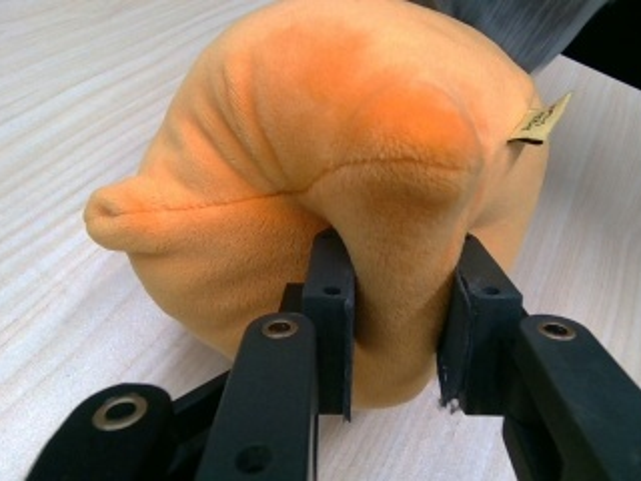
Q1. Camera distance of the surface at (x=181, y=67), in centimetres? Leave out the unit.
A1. 26.7

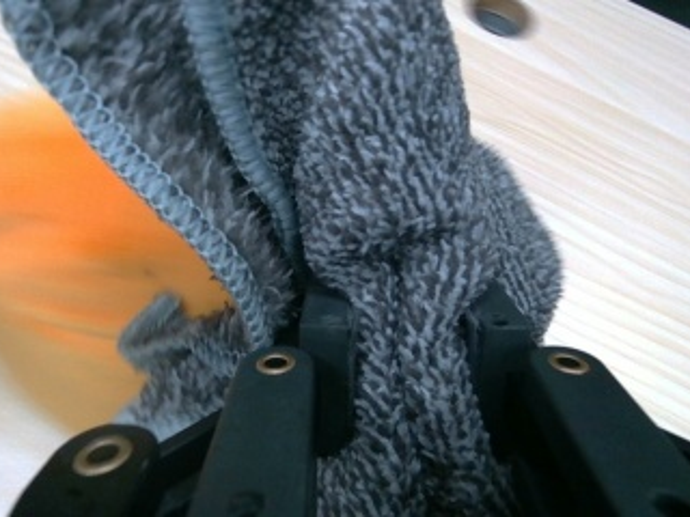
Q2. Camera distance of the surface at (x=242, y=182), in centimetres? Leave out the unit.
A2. 8.9

